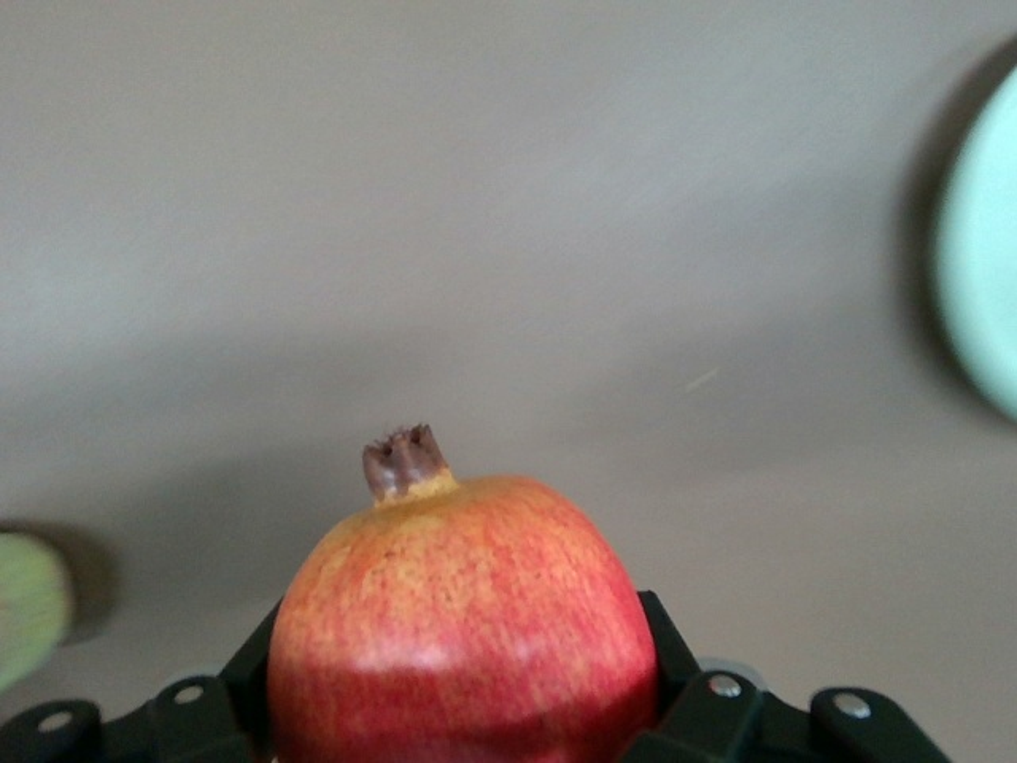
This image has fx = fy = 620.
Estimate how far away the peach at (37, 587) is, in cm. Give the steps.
Real size: about 6.1 cm
Endpoints: (37, 539), (37, 668)
Size in the image = 668 - 539 = 129 px
Depth = focal length * real size / size in the image = 620 * 6.1 / 129 = 29.3 cm
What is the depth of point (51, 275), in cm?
29.2
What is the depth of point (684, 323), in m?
0.321
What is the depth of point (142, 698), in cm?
33.5
